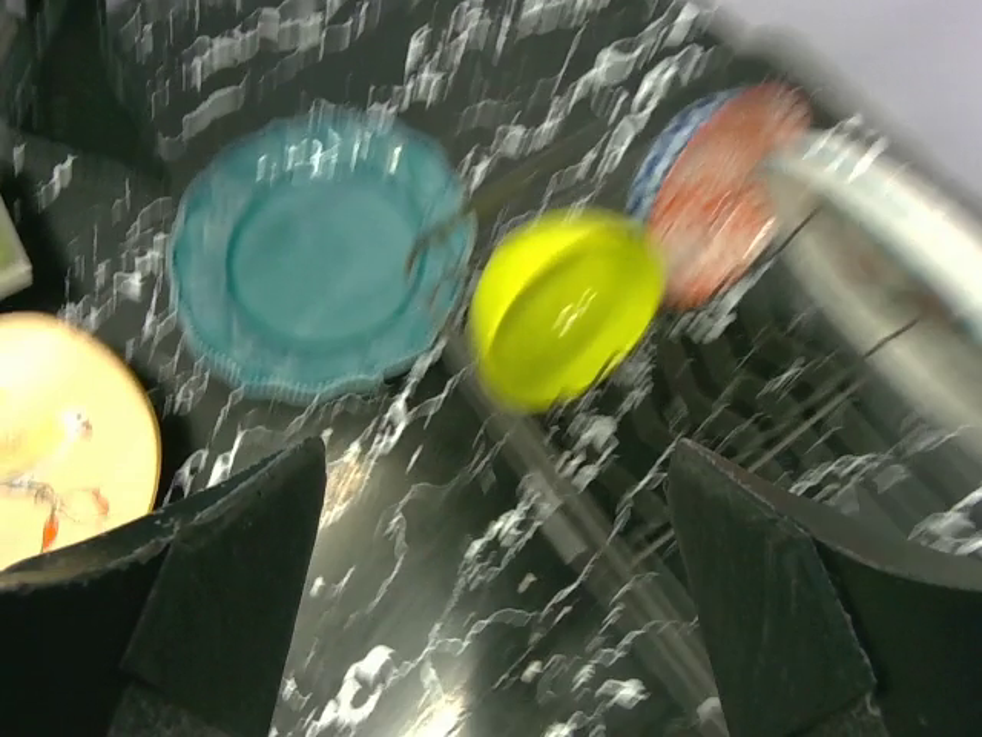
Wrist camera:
Find the distance between the teal plate seen at (x=298, y=229) and the peach floral plate seen at (x=80, y=433).
Options: 14.0 inches | 26.3 inches | 4.0 inches | 7.5 inches
Answer: 7.5 inches
how wide is the lime-yellow bowl, more than 2 inches?
Options: Yes | No
Answer: Yes
The peach floral plate seen at (x=80, y=433) and the lime-yellow bowl: which of them is farther from the lens?
Options: the peach floral plate | the lime-yellow bowl
Answer: the peach floral plate
